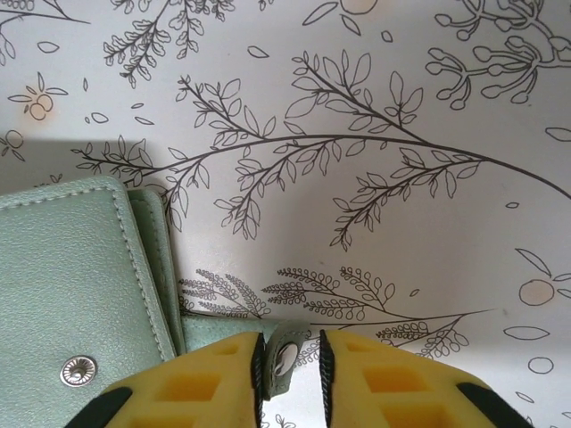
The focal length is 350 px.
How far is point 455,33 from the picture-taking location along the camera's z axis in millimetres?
81

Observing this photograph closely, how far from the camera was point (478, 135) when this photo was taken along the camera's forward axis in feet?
0.282

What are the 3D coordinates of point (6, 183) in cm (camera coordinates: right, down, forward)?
(-9.1, -1.0, 11.1)

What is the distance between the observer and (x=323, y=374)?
92 millimetres

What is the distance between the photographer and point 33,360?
3.78 inches

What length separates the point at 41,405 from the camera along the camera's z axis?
100 mm

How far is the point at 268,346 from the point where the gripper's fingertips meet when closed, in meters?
0.009

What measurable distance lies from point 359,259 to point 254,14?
70 mm

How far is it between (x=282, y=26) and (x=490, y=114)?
0.056m

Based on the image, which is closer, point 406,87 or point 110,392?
point 110,392

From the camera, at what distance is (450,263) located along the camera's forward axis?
0.311 ft

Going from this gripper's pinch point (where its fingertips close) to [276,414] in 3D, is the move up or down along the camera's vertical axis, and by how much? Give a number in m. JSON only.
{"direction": "down", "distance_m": 0.032}

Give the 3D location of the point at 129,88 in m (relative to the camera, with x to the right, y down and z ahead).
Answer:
(-0.044, -0.035, 0.097)

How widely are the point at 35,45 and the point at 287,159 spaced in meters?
0.079

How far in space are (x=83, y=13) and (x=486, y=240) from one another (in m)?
0.125

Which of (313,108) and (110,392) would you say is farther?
(313,108)

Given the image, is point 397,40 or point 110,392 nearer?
point 110,392

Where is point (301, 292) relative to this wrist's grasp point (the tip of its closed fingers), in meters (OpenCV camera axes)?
(0.003, -0.012, 0.011)

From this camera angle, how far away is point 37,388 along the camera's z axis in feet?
0.322

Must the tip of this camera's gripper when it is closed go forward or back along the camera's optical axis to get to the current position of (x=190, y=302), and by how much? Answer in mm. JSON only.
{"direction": "forward", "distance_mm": 18}

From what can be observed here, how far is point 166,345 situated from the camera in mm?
103

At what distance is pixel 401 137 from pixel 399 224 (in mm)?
23

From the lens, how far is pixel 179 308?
0.112m

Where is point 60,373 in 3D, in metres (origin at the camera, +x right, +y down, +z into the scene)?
(-0.065, 0.045, 0.098)
